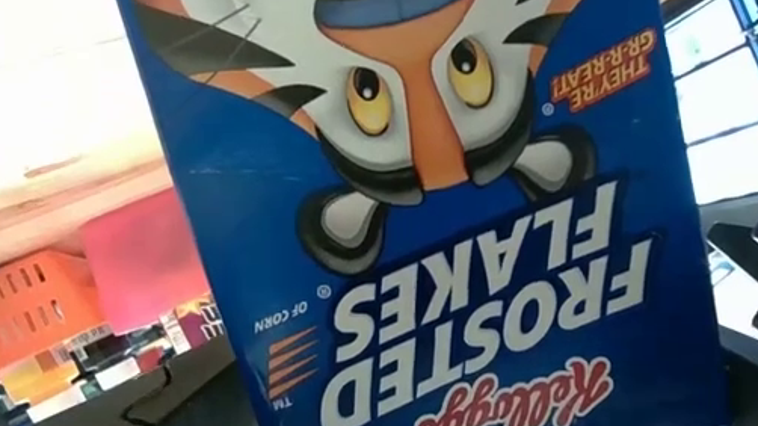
Prompt: Could you work out the full three-part move from my fingertips to the blue box at [417, 120]?
Response: 0.5 inches to the left / 1.9 inches up / 1.0 inches back

